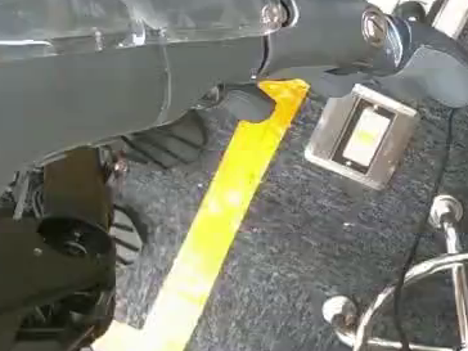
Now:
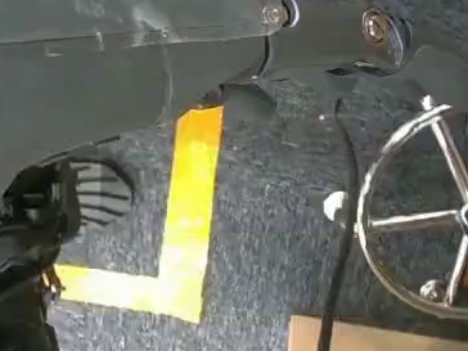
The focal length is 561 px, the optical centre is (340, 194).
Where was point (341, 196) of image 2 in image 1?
[343, 301]
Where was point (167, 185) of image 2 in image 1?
[178, 247]
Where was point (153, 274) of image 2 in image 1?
[138, 325]
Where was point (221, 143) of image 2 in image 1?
[243, 222]
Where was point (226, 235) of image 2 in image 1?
[221, 308]
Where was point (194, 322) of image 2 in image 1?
out of view
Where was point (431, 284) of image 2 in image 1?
out of view
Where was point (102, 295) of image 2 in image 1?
hidden
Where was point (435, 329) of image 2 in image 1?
out of view
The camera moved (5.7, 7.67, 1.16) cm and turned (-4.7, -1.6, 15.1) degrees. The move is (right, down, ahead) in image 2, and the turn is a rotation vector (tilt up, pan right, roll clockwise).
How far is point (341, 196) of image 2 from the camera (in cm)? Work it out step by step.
Same point in image 1: (343, 301)
Lens distortion: small
Corrected for the turn = (343, 301) rotated by (4.7, 1.6, -15.1) degrees = (380, 248)
Parallax in y = 248 - 196 = 52 px
Pixels from centre = 248 - 194 = 54 px
Depth = (focal length · move down - pixels from centre · move ahead) / parallax = (561 · 7.67 - 54 · 1.16) / 52 = (4302.87 - 62.64) / 52 = 4240.23 / 52 = 81.5 cm
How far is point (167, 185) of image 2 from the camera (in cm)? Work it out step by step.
Same point in image 1: (178, 247)
Lens distortion: small
Corrected for the turn = (178, 247) rotated by (4.7, 1.6, -15.1) degrees = (209, 239)
Parallax in y = 239 - 185 = 54 px
Pixels from centre = 239 - 194 = 45 px
Depth = (focal length · move down - pixels from centre · move ahead) / parallax = (561 · 7.67 - 45 · 1.16) / 54 = (4302.87 - 52.2) / 54 = 4250.67 / 54 = 78.7 cm
